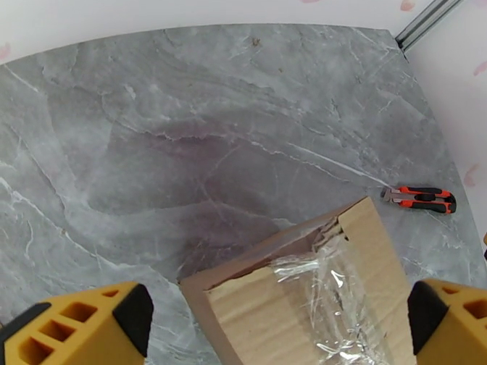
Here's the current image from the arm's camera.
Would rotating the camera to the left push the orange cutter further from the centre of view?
yes

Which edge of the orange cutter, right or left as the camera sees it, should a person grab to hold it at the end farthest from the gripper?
right

